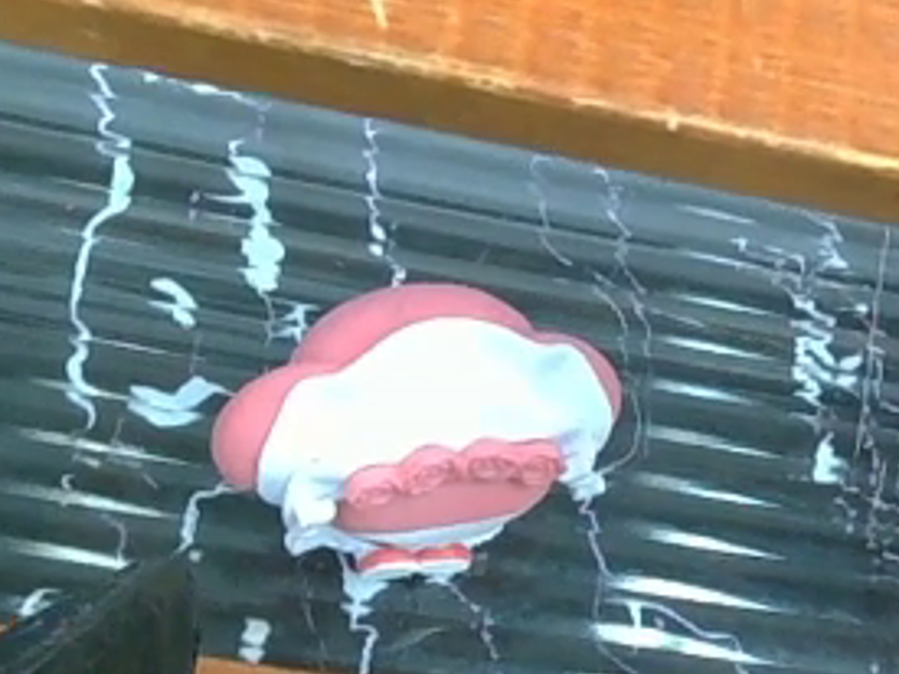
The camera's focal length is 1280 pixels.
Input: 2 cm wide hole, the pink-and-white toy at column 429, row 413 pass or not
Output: no
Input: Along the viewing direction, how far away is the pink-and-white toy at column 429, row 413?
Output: about 168 mm
